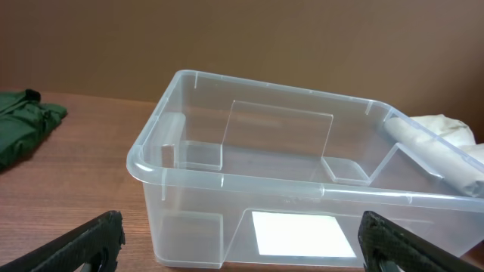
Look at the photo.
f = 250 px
[request] how much further forward from fingertips to the green cloth seen at (31, 118)
A rough figure will do. Spell it out.
[reply] Two hundred eighty-one millimetres.
[request] Please tell me the depth of the container seen at (265, 159) as seen from the camera. A rough figure will do. Spell it out.
[reply] Four hundred fifty-one millimetres.
[request] How far does the TCP still need to travel forward to reach the level of the white cloth seen at (463, 176)? A rough figure will do. Spell it out.
[reply] One hundred seventy-three millimetres.
[request] Where is the green cloth seen at (31, 118) left-right relative to the gripper fingers, and how far? A rough figure will do. Spell it out.
[reply] Left three hundred thirty-one millimetres.
[request] is the container seen at (265, 159) left of the jaws
[reply] No.
[request] Which way to the white cloth seen at (463, 176) from the tool tip, left or right?
[reply] Right.
